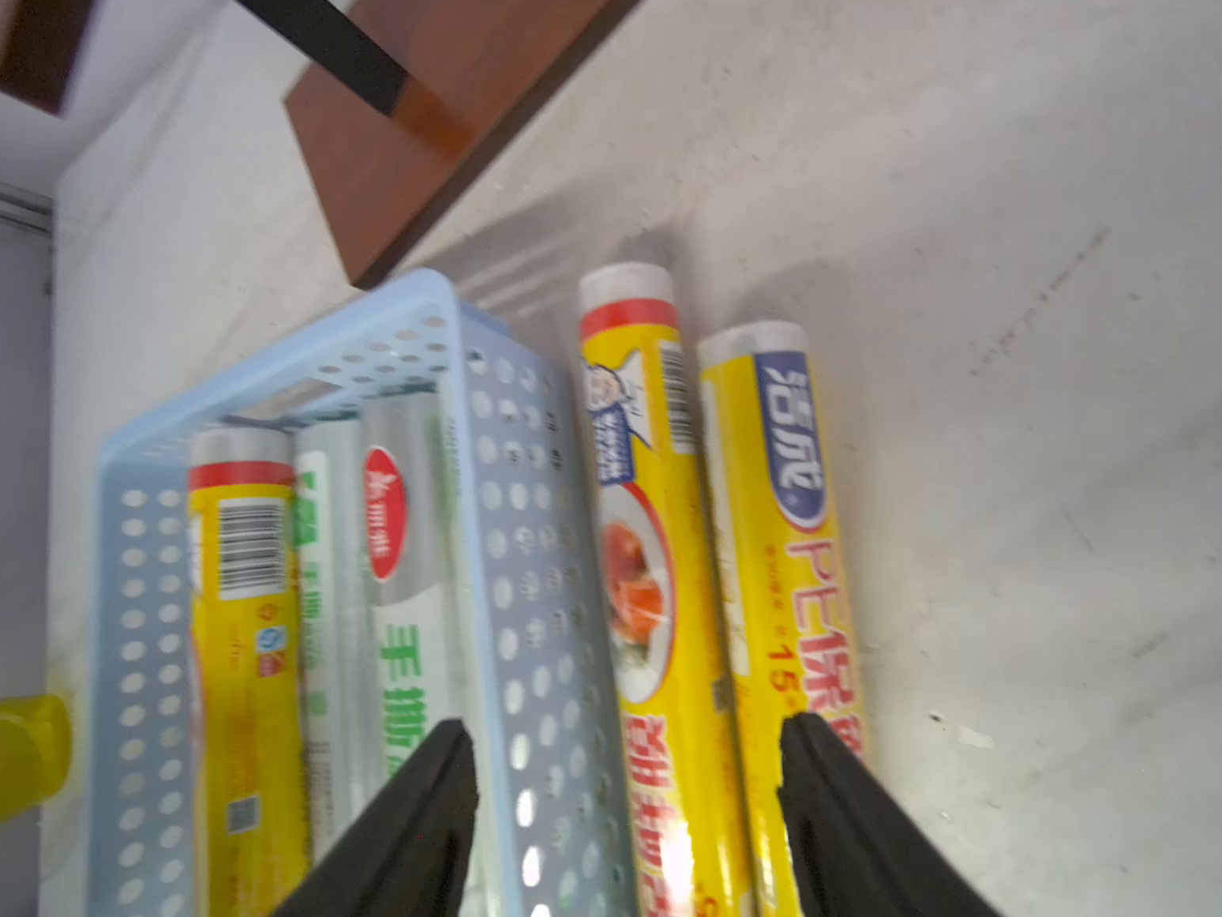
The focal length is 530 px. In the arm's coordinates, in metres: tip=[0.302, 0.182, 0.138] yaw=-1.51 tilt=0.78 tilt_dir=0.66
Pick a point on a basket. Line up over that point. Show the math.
Basket: pixel (522, 487)
Spot straight below the gripper: (755, 656)
Error right in the picture ≈ -0.083 m
Error up in the picture ≈ 0.051 m
Picture right, in the arm's axes = (cos(yaw), sin(yaw)) = (cos(-1.51), sin(-1.51)) = (0.061, -0.998)
Picture up, in the arm's axes = (-sin(yaw), cos(yaw)) = (0.998, 0.061)
Move = error right × picture right + error up × picture up = -0.083 × (0.061, -0.998) + 0.051 × (0.998, 0.061) = (0.046, 0.086) m
Goal = tip + move = (0.302, 0.182) + (0.046, 0.086) = (0.348, 0.268) m
Length of the move = √(0.046² + 0.086²) = 0.098 m
Lined up already (within 0.02 m)? 0.098 ≥ 0.02, so no
